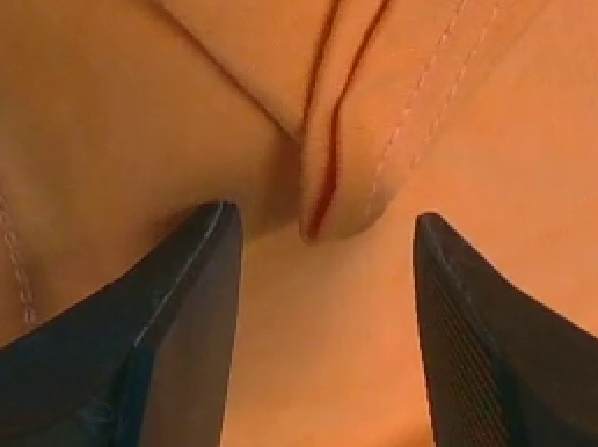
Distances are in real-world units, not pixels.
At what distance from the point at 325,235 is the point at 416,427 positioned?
0.262 feet

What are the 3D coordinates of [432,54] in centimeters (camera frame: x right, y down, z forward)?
(2.1, -2.6, 13.9)

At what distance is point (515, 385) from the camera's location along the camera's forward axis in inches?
3.11

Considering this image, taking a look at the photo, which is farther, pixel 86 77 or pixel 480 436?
pixel 86 77

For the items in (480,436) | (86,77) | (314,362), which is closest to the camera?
(480,436)

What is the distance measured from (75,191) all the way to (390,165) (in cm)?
4.9

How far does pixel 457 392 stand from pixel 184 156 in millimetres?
62

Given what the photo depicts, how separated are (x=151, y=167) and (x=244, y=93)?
1.8 centimetres

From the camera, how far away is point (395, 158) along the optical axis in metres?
0.146

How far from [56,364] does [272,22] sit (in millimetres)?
64

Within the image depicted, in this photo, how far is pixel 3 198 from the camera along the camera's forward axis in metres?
0.134

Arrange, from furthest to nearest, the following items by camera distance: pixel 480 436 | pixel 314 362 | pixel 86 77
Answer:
1. pixel 314 362
2. pixel 86 77
3. pixel 480 436

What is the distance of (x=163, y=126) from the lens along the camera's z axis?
13.8 cm

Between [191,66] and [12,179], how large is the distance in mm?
31

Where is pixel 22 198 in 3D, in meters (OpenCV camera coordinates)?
(-0.041, -0.004, 0.135)

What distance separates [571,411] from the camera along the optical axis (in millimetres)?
70

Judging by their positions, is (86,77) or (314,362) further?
(314,362)

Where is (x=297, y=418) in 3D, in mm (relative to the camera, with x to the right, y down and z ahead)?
(0, 40, 195)

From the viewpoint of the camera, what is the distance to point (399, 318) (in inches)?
7.43

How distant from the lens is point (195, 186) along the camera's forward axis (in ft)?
0.483

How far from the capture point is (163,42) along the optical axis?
130 mm

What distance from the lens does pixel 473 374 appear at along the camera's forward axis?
90 millimetres
